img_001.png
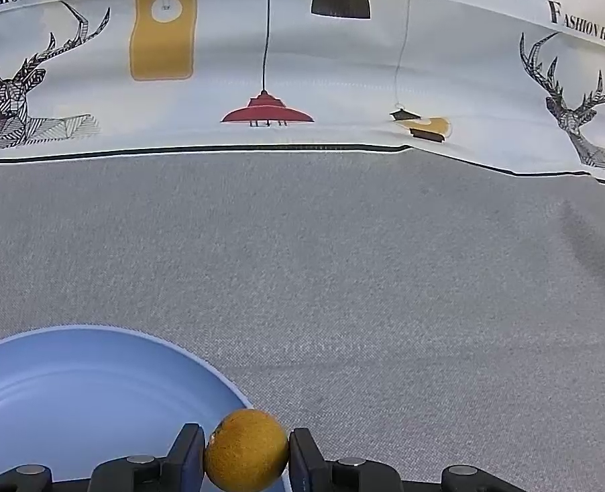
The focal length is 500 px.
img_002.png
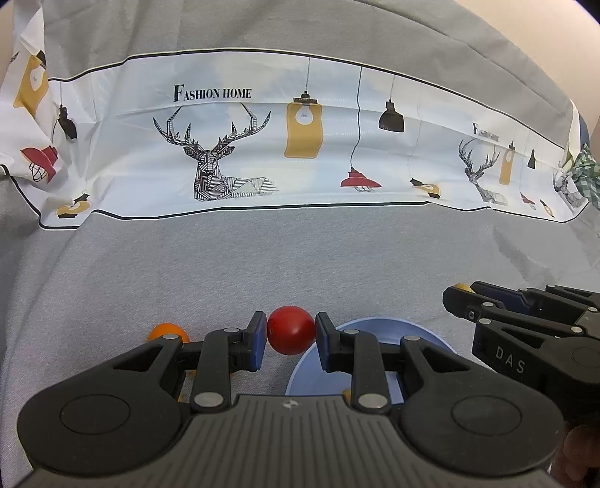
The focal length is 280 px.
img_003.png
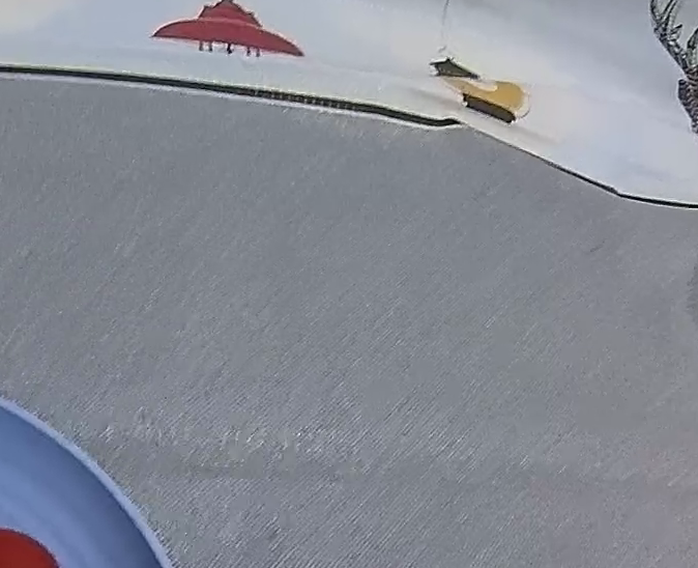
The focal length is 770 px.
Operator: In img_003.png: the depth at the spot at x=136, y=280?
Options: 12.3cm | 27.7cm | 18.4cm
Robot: 27.7cm
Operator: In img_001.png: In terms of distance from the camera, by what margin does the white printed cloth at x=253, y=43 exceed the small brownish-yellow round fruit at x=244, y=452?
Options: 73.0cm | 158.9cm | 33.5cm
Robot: 33.5cm
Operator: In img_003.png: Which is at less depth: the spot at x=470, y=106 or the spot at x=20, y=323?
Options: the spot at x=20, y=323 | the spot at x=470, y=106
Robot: the spot at x=20, y=323
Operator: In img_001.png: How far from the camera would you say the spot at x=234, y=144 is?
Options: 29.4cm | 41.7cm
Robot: 41.7cm
